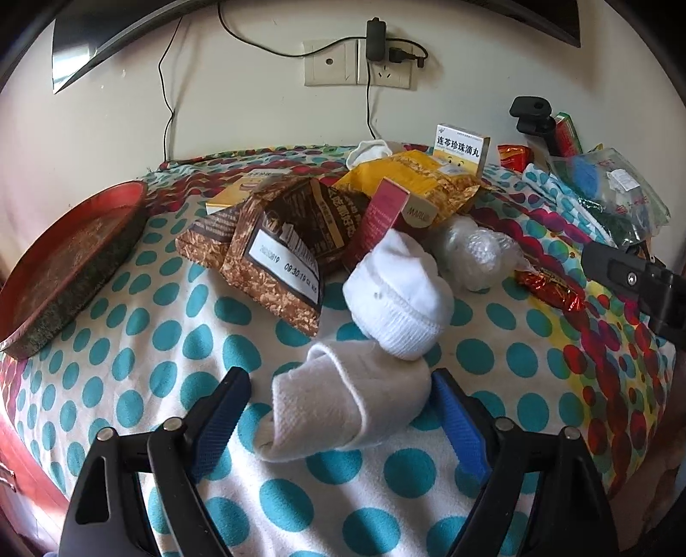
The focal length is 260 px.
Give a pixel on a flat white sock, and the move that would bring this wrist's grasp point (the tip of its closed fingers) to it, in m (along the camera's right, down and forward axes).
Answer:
(347,407), offset (0.003, 0.005, -0.043)

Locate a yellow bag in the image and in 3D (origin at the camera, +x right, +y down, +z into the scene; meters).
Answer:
(412,180), at (0.058, -0.091, 0.189)

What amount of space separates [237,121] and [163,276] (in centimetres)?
34.7

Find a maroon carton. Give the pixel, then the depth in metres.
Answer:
(386, 214), 0.142 metres

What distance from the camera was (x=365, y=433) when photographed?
88 mm

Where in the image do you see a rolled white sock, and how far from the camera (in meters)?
(399, 296), 0.104 meters

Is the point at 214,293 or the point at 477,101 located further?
the point at 477,101

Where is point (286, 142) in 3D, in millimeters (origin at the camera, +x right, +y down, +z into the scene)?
(-93, -270, 405)

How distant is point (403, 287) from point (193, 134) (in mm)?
506

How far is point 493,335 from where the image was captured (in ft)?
0.474

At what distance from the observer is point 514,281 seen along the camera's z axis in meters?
0.177

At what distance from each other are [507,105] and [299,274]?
50.5 centimetres

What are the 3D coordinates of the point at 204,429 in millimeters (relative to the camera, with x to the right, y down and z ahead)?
(-42, 42, 67)

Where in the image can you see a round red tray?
(64,266)

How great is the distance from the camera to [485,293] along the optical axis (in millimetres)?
169

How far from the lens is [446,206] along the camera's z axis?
0.170 meters

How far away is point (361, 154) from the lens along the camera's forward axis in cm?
26.3

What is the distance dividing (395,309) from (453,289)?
8.8 centimetres

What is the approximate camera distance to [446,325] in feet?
0.346

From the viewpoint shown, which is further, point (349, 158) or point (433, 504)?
point (349, 158)

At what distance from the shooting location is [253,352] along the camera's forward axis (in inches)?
5.21

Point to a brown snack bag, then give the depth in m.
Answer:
(279, 253), 0.132 m

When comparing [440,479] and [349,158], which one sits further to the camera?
[349,158]
